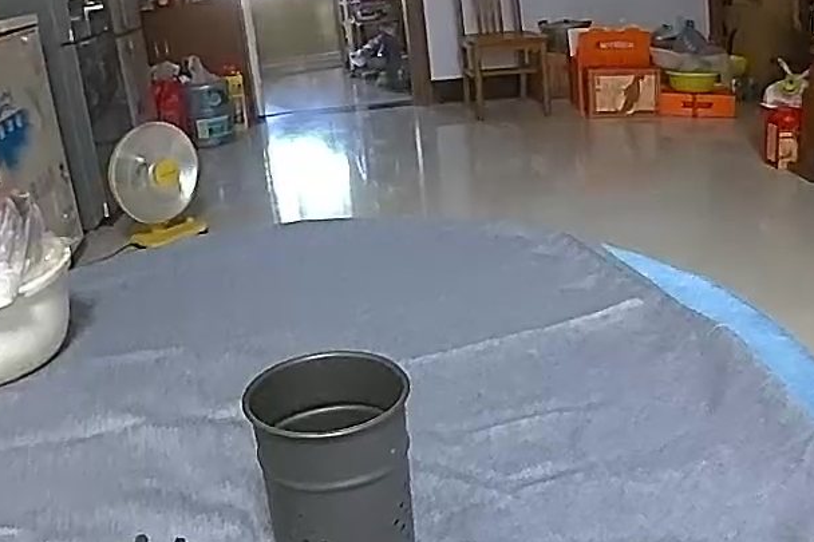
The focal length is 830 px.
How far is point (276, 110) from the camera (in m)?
4.693
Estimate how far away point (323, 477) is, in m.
0.373
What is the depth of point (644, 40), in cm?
381.3
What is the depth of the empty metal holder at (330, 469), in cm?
39.0
